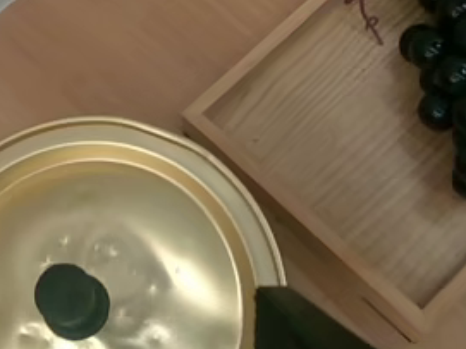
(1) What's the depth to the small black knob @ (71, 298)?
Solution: 253 millimeters.
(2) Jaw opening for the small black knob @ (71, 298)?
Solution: 24 millimeters.
